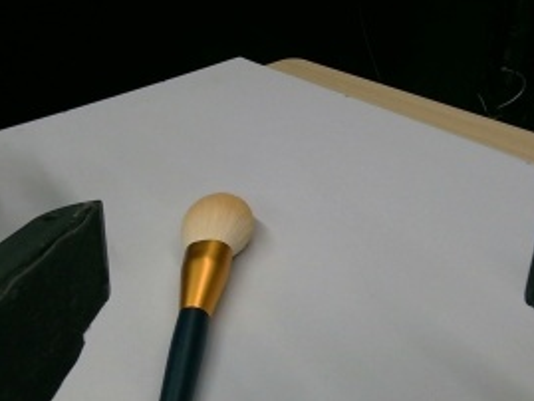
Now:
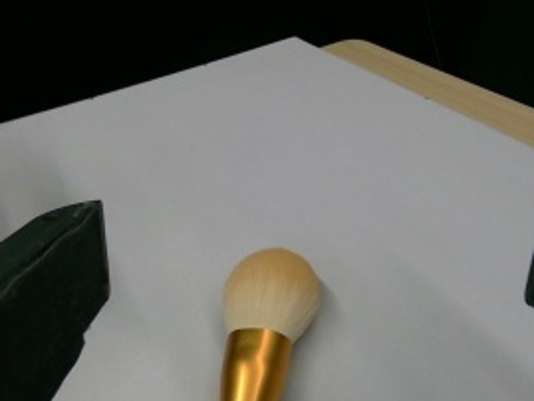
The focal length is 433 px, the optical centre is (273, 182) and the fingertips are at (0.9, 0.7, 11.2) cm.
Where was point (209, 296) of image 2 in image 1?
[171, 236]
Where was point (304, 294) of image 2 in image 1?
[240, 217]
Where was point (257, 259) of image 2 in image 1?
[205, 198]
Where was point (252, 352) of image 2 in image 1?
[202, 253]
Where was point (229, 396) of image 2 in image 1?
[186, 283]
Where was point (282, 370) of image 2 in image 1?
[225, 267]
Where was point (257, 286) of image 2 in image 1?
[205, 213]
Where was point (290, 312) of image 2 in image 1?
[230, 227]
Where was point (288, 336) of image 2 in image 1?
[229, 244]
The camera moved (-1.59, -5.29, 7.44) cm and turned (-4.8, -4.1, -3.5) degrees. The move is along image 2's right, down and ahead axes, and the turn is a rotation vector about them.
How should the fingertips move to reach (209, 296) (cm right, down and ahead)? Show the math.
In image 1: (171, 236)
Lens distortion: small
Corrected for the turn = (171, 236) rotated by (4.8, 4.1, 3.5) degrees = (202, 194)
Shift in y = 194 - 296 = -102 px
Pixels from centre = 194 - 182 = 12 px
Depth = (focal length × move down - pixels from centre × move ahead) / shift = (433 × (-5.29) - 12 × 7.44) / (-102) = (-2290.57 - 89.28) / (-102) = -2379.85 / (-102) = 23.3 cm
Right of the camera = (x - centre x) × depth / focal length = (209 - 273) × 23.3 / 433 = -3.4 cm
Down from the camera = (y - centre y) × depth / focal length = (296 - 182) × 23.3 / 433 = 6.1 cm
Offset = (right, down, depth) - fingertips = (-3.4, 6.1, 23.3) - (0.9, 0.7, 11.2) = (-4.3, 5.4, 12.1) cm
Between the fingers? no
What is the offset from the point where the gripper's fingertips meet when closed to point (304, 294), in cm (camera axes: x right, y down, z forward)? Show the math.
In image 1: (240, 217)
Lens distortion: small
Corrected for the turn = (240, 217) rotated by (4.8, 4.1, 3.5) degrees = (270, 179)
Shift in y = 179 - 294 = -115 px
Pixels from centre = 179 - 182 = -3 px
Depth = (focal length × move down - pixels from centre × move ahead) / shift = (433 × (-5.29) - (-3) × 7.44) / (-115) = (-2290.57 - (-22.32)) / (-115) = -2268.25 / (-115) = 19.7 cm
Right of the camera = (x - centre x) × depth / focal length = (304 - 273) × 19.7 / 433 = 1.4 cm
Down from the camera = (y - centre y) × depth / focal length = (294 - 182) × 19.7 / 433 = 5.1 cm
Offset = (right, down, depth) - fingertips = (1.4, 5.1, 19.7) - (0.9, 0.7, 11.2) = (0.5, 4.4, 8.5) cm
Between the fingers? no
